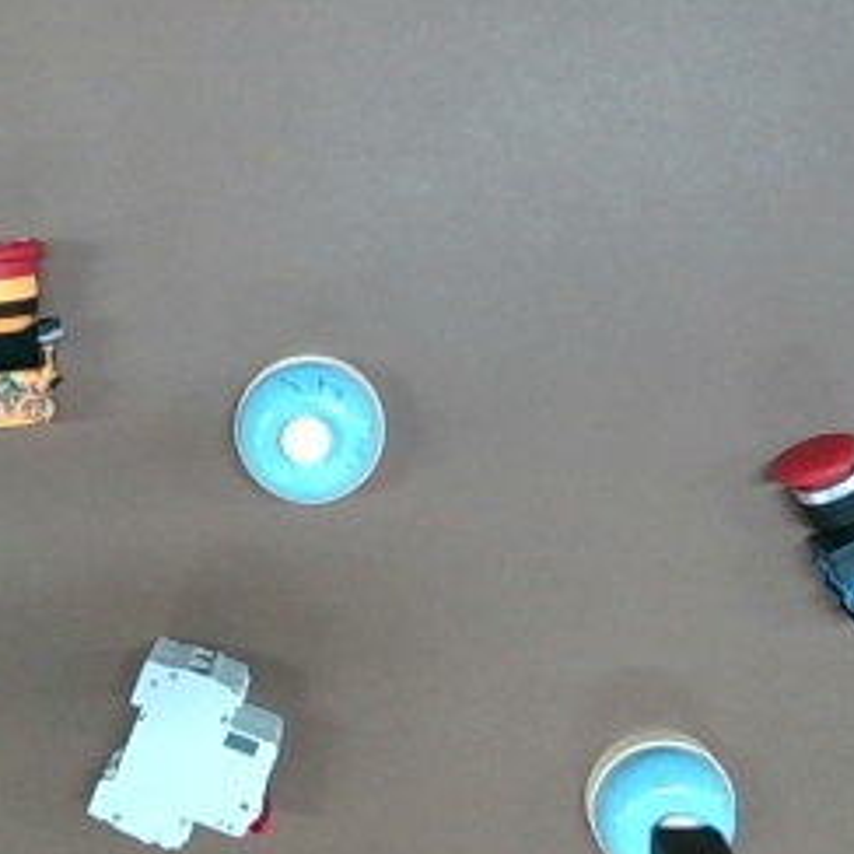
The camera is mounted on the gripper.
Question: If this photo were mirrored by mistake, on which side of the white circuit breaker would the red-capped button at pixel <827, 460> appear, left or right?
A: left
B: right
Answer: A

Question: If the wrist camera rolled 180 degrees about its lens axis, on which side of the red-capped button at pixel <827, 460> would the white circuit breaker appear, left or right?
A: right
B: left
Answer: A

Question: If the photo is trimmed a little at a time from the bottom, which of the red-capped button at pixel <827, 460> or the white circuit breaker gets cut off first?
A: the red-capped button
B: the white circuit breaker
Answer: B

